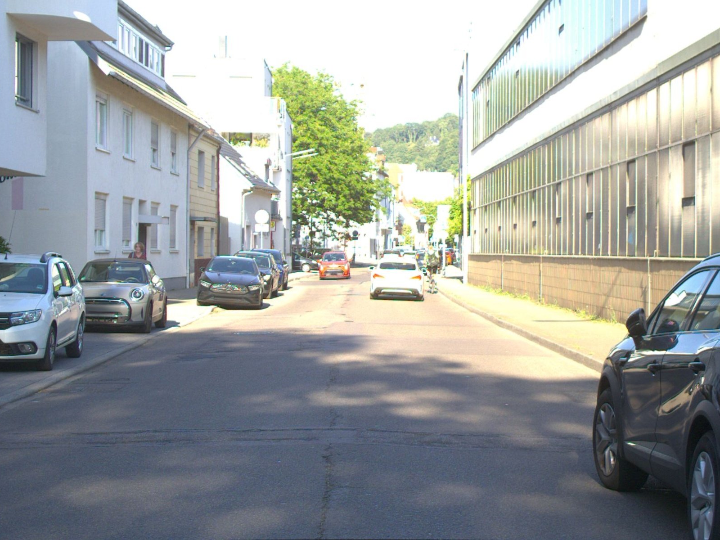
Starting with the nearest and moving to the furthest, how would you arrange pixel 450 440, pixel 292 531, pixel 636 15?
1. pixel 292 531
2. pixel 450 440
3. pixel 636 15

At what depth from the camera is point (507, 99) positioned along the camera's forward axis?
191 ft

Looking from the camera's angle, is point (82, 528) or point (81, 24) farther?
point (81, 24)

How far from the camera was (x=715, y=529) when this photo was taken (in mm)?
7527

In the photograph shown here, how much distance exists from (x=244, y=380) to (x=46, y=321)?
3.08 meters

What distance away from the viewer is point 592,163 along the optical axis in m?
36.6

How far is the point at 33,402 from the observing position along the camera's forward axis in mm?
16418

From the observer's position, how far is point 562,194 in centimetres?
4225

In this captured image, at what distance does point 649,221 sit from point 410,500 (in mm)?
21013

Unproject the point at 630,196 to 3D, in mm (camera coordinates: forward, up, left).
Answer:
(31489, 1494, -5514)

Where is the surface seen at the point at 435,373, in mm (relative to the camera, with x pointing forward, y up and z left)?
(19821, -1321, -970)

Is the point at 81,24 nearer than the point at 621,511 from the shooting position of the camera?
No

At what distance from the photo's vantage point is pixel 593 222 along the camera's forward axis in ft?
120

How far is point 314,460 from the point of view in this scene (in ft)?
36.9

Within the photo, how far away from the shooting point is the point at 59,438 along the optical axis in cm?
1299

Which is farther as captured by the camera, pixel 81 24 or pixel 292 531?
pixel 81 24

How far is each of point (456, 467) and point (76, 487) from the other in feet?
8.86

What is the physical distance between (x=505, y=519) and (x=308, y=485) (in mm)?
1599

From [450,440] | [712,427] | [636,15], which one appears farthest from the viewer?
[636,15]

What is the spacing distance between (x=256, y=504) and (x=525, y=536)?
182 centimetres

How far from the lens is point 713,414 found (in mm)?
7624

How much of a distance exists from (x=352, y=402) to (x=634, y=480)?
6.02m

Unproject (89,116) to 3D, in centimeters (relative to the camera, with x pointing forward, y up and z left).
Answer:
(4031, 400, 709)
